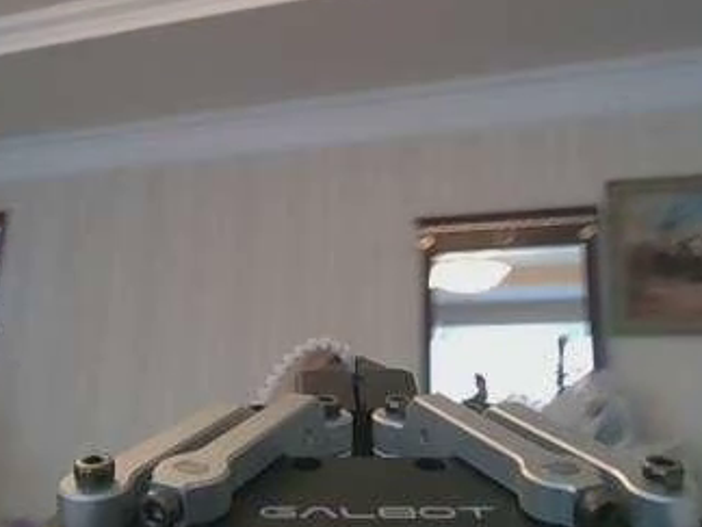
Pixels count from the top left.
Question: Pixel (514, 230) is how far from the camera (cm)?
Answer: About 351.1 centimeters.

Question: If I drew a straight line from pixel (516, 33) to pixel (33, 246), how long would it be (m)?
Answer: It's about 2.776 meters.

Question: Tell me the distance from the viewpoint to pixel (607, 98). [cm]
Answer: It's roughly 352.6 centimeters from the lens.

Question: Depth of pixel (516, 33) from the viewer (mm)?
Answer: Roughly 3244 millimeters from the viewpoint.

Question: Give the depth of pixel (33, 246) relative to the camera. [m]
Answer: About 4.496 meters.

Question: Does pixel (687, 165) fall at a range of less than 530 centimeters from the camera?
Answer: Yes

